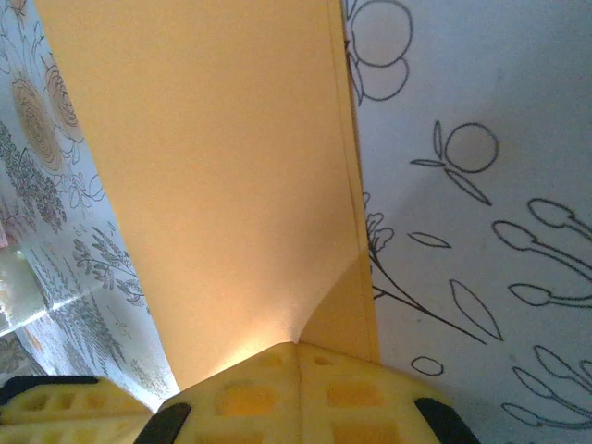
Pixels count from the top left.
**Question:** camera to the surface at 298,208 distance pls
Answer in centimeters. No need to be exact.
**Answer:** 7cm

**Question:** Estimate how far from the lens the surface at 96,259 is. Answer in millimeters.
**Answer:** 169mm

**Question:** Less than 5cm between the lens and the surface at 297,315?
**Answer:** no

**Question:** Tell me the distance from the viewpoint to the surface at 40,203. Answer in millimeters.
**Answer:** 195mm

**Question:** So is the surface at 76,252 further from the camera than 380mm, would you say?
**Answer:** no

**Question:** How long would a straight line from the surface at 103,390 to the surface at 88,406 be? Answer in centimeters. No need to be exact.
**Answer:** 1cm

